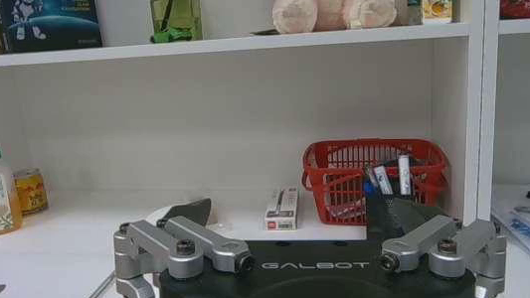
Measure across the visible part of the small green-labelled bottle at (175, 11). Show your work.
Real size: about 10.0 cm
Opposite edges: (151, 13), (200, 11)
Apparent size = sqrt((200 - 151)^2 + (13 - 11)^2) = 49 px
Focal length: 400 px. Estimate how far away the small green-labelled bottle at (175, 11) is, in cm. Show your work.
Depth = focal length * real size / apparent size = 400 * 10.0 / 49 = 81.6 cm
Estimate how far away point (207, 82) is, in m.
0.89
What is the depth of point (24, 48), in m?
0.71
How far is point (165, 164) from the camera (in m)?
0.95
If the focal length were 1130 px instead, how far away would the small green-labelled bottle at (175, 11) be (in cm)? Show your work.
Depth = focal length * real size / apparent size = 1130 * 10.0 / 49 = 230.6 cm
